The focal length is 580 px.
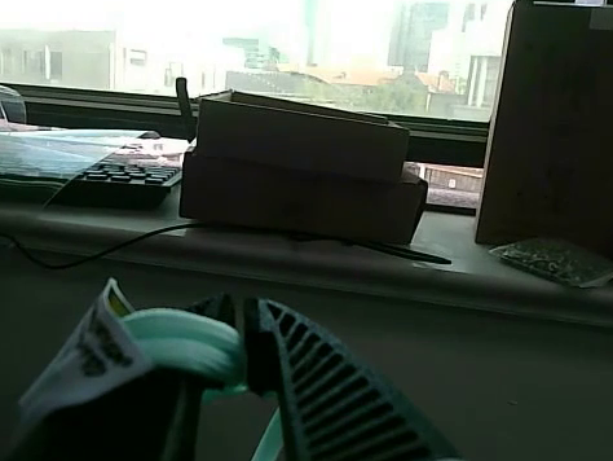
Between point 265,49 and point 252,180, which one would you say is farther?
point 265,49

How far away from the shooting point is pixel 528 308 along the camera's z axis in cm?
44.6

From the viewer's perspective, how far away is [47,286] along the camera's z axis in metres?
0.469

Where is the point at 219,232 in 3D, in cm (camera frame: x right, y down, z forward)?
(-6.8, 0.2, 45.0)

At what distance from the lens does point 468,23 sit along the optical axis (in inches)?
31.64

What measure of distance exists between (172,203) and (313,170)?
0.137m

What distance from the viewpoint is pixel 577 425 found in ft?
1.577

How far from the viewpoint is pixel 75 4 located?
0.808 m

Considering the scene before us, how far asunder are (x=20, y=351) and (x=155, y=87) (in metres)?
0.478

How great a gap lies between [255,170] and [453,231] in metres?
0.205

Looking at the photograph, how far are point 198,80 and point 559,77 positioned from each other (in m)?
0.545

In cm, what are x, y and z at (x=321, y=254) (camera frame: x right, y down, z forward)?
(1.1, 1.8, 43.3)

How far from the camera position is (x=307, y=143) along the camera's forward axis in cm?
42.0

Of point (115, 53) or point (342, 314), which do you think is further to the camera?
point (115, 53)

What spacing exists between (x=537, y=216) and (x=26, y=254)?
0.412 m

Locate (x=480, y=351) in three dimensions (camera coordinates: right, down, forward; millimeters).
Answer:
(134, 93, 459)

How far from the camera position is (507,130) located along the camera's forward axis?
0.464 meters

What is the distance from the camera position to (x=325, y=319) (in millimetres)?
458

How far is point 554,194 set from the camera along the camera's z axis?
478 millimetres

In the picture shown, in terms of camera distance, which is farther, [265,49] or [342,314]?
[265,49]

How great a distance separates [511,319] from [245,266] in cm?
20.6
